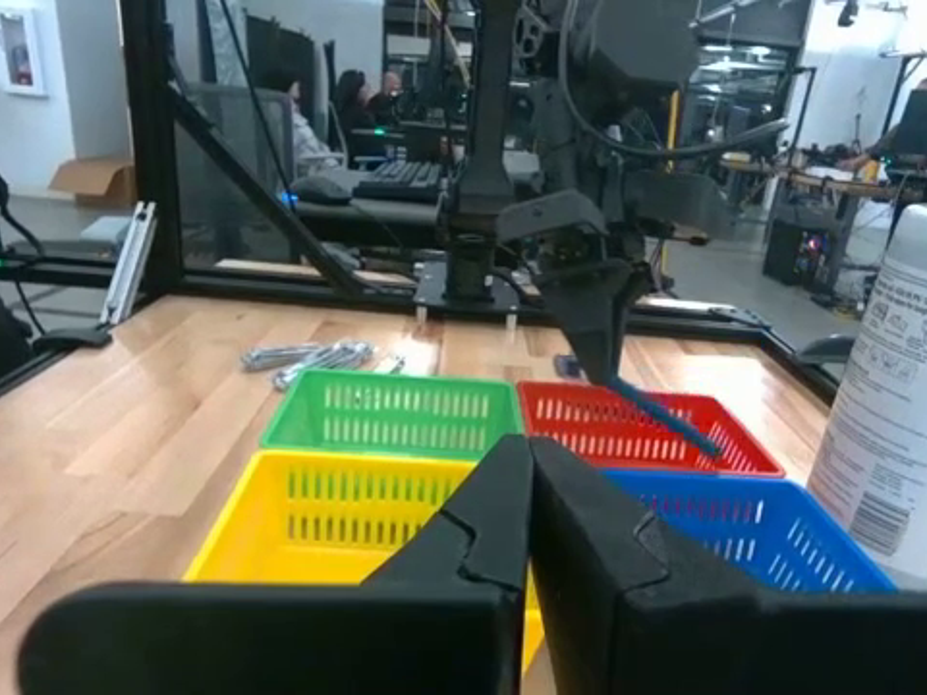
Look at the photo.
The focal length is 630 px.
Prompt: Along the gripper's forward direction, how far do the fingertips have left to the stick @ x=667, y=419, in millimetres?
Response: The stick @ x=667, y=419 is 284 millimetres ahead.

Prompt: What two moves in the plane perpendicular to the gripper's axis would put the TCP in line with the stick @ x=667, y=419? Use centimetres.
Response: You'd move 11.7 centimetres right and 13.6 centimetres down.

